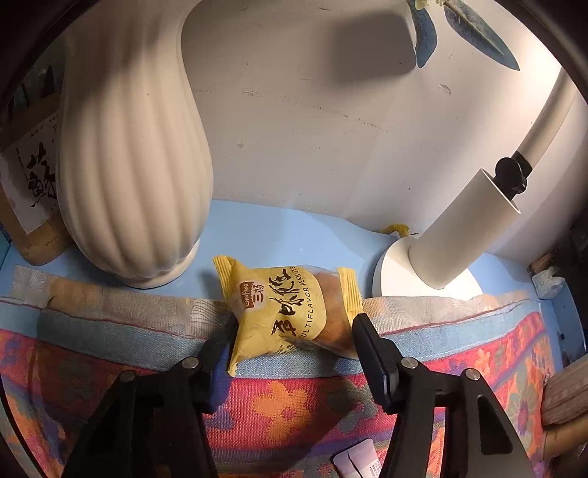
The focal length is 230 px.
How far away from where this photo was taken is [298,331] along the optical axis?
0.095 m

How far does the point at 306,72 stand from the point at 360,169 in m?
0.082

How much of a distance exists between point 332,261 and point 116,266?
14.0cm

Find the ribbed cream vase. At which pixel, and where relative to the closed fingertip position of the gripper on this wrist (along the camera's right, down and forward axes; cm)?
(132, 166), offset (-4.5, -6.1, -8.4)

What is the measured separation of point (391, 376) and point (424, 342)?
0.230ft

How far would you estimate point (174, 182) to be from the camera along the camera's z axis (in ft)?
0.200

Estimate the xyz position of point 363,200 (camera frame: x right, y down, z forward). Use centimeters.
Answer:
(5.7, -4.9, 17.8)

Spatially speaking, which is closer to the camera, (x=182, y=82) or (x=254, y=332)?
(x=182, y=82)

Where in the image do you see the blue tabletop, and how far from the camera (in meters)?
(276, 228), 0.173 meters

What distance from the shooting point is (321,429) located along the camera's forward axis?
8.3 cm

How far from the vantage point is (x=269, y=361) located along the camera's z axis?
0.101 meters

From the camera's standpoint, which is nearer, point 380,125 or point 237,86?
point 237,86

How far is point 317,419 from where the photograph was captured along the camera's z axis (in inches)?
3.41

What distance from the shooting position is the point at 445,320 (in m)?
0.133

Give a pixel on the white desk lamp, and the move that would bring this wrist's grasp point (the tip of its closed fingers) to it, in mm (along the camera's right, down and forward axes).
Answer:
(463,235), offset (123, -52, 2)

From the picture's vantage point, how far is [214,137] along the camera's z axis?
0.124 meters

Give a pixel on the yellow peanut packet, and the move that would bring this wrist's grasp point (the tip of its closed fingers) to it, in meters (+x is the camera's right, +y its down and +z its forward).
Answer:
(279, 309), offset (-0.007, -0.013, -0.035)

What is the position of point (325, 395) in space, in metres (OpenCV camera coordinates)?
(0.015, 0.066, 0.096)

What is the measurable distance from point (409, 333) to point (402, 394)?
0.068 m

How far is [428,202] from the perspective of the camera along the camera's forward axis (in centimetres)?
18.1

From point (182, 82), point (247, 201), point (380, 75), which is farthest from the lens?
point (247, 201)
